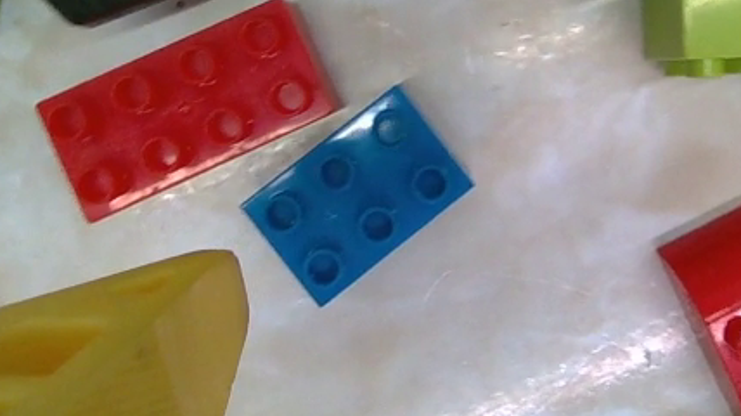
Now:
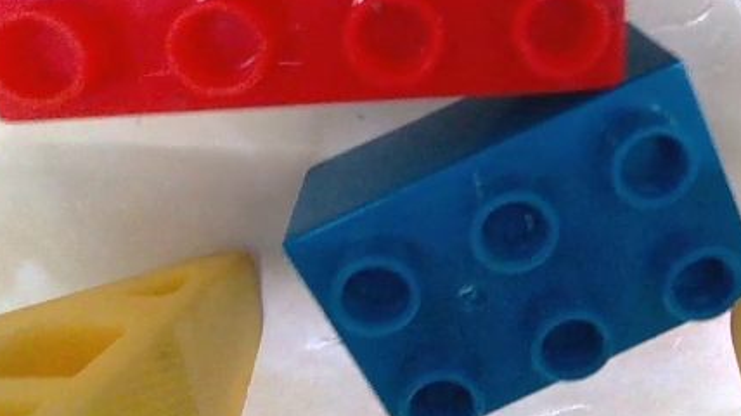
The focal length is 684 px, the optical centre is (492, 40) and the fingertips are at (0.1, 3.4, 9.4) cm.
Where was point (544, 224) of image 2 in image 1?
[347, 166]
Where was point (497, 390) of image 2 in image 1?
[349, 256]
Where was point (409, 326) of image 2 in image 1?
[300, 227]
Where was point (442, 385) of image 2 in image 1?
[322, 257]
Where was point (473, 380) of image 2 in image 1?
[336, 252]
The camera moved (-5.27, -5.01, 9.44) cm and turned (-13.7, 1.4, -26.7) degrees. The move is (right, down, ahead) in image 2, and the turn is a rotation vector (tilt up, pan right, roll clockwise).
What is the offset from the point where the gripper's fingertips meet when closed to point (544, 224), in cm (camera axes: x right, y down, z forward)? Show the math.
Same point in image 1: (347, 166)
Lens distortion: small
With the camera's turn undone = (347, 166) rotated by (13.7, -1.4, 26.7) degrees = (327, -75)
Shift in y = -75 − 224 = -299 px
Pixels from centre = -75 − 40 = -115 px
Depth = (focal length × move down − pixels from centre × move ahead) ÷ shift = (684 × (-5.01) − (-115) × 9.44) ÷ (-299) = (-3426.84 − (-1085.6)) ÷ (-299) = -2341.24 ÷ (-299) = 7.8 cm
Right of the camera = (x − centre x) × depth ÷ focal length = (544 − 492) × 7.8 ÷ 684 = 0.6 cm
Down from the camera = (y − centre y) × depth ÷ focal length = (224 − 40) × 7.8 ÷ 684 = 2.1 cm
Offset = (right, down, depth) − fingertips = (0.6, 2.1, 7.8) − (0.1, 3.4, 9.4) = (0.5, -1.3, -1.6) cm
Would the fingertips close on that exact spot? no
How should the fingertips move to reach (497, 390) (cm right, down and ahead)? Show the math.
Same point in image 1: (349, 256)
Lens distortion: small
With the camera's turn undone = (349, 256) rotated by (13.7, -1.4, 26.7) degrees = (294, 5)
Shift in y = 5 − 390 = -385 px
Pixels from centre = 5 − 40 = -35 px
Depth = (focal length × move down − pixels from centre × move ahead) ÷ shift = (684 × (-5.01) − (-35) × 9.44) ÷ (-385) = (-3426.84 − (-330.4)) ÷ (-385) = -3096.44 ÷ (-385) = 8.0 cm
Right of the camera = (x − centre x) × depth ÷ focal length = (497 − 492) × 8.0 ÷ 684 = 0.1 cm
Down from the camera = (y − centre y) × depth ÷ focal length = (390 − 40) × 8.0 ÷ 684 = 4.1 cm
Offset = (right, down, depth) − fingertips = (0.1, 4.1, 8.0) − (0.1, 3.4, 9.4) = (0.0, 0.7, -1.4) cm
Would the fingertips close on that exact spot? yes
